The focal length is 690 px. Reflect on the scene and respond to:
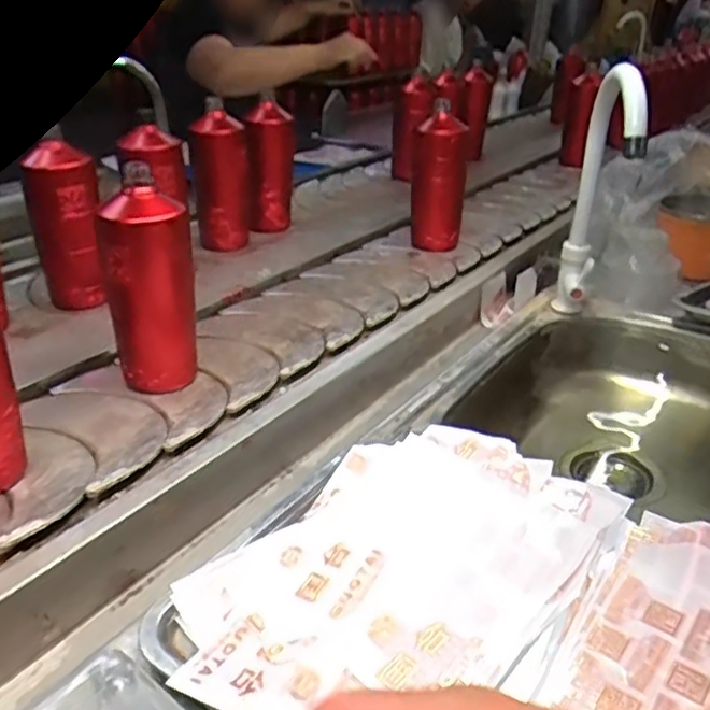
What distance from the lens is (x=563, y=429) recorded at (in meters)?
0.755

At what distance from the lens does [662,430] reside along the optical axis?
2.529 feet

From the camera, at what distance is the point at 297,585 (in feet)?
1.622

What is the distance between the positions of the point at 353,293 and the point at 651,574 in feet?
1.789

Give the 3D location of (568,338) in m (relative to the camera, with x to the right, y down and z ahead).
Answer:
(0.291, -0.023, 0.944)

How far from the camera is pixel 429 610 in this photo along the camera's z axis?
474 mm

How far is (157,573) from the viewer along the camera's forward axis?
0.565m

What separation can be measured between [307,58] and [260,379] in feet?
3.793

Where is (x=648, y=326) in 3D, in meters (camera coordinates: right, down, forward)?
(0.399, -0.039, 0.942)

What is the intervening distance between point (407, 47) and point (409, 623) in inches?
104.34

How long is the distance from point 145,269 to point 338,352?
238 millimetres

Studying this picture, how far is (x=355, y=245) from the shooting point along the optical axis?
43.74 inches

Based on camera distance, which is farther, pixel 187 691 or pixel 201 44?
pixel 201 44

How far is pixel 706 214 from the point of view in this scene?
3.631 ft

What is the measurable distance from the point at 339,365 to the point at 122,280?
0.750 feet

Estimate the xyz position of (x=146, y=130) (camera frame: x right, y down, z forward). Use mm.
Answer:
(-268, -289, 891)

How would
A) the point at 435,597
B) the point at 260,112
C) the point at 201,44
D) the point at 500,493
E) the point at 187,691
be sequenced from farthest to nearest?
the point at 201,44
the point at 260,112
the point at 500,493
the point at 435,597
the point at 187,691

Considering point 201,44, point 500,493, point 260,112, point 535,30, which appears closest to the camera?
point 500,493

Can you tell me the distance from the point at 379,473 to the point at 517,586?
0.156m

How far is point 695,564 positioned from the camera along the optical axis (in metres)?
0.497

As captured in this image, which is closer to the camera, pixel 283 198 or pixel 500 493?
pixel 500 493

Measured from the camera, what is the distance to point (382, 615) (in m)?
0.474

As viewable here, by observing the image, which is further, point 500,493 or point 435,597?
point 500,493
